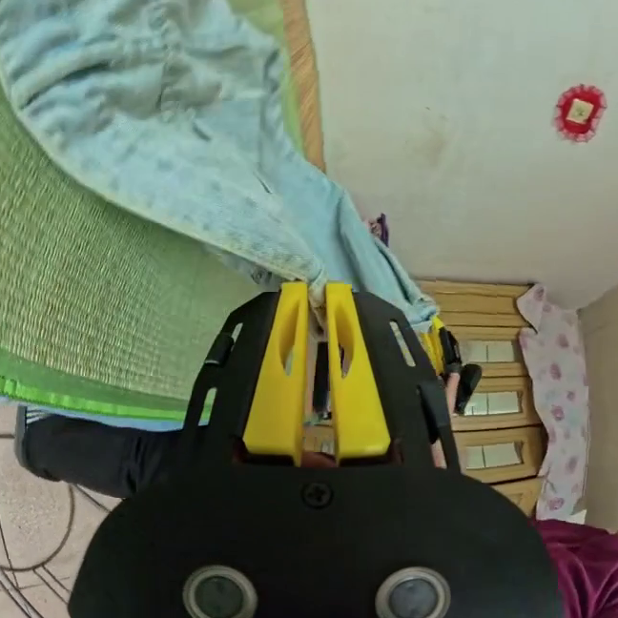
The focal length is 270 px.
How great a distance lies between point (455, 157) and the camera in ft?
3.289

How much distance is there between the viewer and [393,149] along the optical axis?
1040 millimetres

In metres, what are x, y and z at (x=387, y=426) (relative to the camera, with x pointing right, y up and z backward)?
(0.021, -0.032, -0.067)

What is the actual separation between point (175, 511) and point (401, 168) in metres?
1.386

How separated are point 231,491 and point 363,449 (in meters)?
0.034

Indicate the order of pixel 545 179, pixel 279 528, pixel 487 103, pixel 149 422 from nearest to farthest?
pixel 279 528
pixel 149 422
pixel 487 103
pixel 545 179

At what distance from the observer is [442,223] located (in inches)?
57.47

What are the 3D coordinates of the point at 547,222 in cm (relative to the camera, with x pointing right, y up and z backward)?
(148.3, 51.2, -120.3)

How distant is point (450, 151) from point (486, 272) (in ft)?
4.092

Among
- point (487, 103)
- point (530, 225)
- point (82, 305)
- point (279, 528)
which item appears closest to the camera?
point (279, 528)

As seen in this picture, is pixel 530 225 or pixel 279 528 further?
pixel 530 225

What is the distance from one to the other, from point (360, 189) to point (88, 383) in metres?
1.403

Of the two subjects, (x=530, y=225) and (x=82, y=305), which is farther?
(x=530, y=225)

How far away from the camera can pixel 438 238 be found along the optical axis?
160.5cm

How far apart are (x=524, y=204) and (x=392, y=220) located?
2.639 feet

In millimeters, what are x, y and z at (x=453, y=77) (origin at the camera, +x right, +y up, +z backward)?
(522, 832, -657)

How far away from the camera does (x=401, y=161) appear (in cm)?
109.7

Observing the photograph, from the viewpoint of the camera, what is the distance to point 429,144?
0.970m

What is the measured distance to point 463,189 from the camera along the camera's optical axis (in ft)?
3.840

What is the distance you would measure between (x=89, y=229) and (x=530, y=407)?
2510 mm

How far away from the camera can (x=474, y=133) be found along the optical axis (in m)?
0.858

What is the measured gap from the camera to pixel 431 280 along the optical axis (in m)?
2.080

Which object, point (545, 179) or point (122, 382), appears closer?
point (122, 382)
